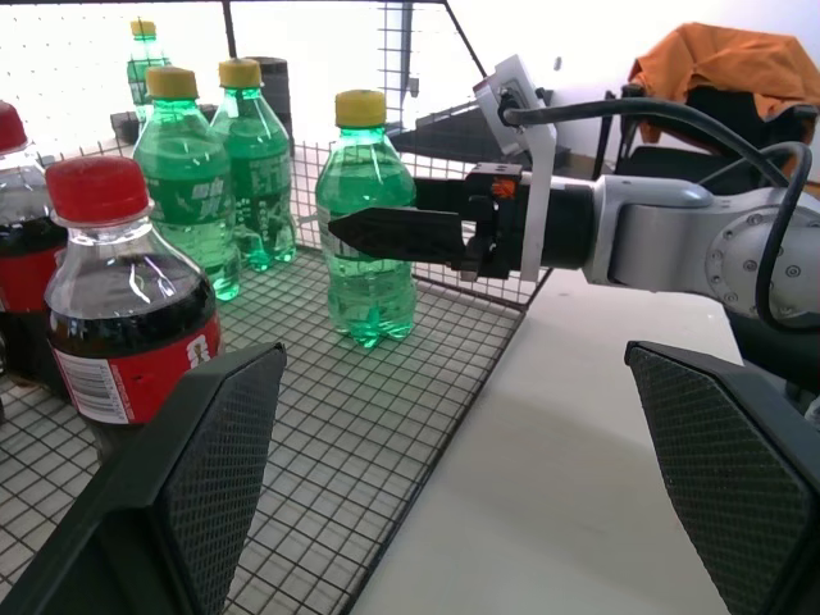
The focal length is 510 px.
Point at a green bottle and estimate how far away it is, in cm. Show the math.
Pixel: (368, 290)
Edge pixels: (364, 91), (366, 346)
Size in pixels = √((366 - 364)² + (346 - 91)²) = 255 px
Actual size ≈ 16.1 cm
Depth = focal length × actual size / size in pixels = 510 × 16.1 / 255 = 32.2 cm
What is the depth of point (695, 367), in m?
0.081
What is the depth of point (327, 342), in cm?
35.0
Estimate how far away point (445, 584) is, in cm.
21.2
